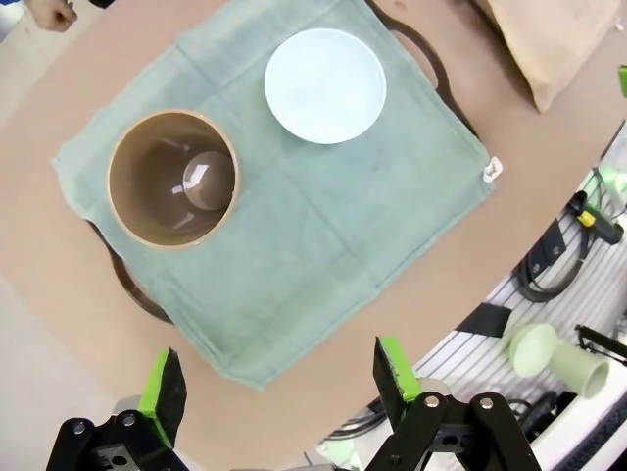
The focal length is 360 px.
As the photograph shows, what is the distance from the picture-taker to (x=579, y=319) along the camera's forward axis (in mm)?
636

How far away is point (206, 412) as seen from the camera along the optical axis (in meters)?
0.41

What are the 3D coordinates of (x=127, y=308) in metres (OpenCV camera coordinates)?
(-0.209, 0.076, 0.377)

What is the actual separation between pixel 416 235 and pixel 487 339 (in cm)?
36.7

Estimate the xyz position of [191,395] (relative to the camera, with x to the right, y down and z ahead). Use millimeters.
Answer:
(-144, 191, 405)

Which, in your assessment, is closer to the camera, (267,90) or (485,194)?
(267,90)

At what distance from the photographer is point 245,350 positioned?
0.38 meters

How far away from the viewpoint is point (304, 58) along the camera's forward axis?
11.87 inches

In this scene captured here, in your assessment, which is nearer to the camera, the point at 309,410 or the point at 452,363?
the point at 309,410

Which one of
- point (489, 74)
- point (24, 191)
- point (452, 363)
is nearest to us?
point (24, 191)

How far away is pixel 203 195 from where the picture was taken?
363 millimetres

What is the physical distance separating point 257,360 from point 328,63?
31.5 cm

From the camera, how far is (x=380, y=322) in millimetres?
417

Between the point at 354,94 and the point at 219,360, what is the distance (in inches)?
12.16

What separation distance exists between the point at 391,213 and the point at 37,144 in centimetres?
42.8

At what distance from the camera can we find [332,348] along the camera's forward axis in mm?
416

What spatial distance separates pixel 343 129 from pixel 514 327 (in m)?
0.55

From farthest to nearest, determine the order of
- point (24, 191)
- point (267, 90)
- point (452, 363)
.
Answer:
point (452, 363), point (24, 191), point (267, 90)

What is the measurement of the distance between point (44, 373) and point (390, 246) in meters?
1.55

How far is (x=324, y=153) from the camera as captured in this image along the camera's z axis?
366mm

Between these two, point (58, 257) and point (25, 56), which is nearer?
point (58, 257)

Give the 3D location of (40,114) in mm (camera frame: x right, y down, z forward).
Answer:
(-321, -157, 326)

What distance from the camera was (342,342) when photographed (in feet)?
1.36
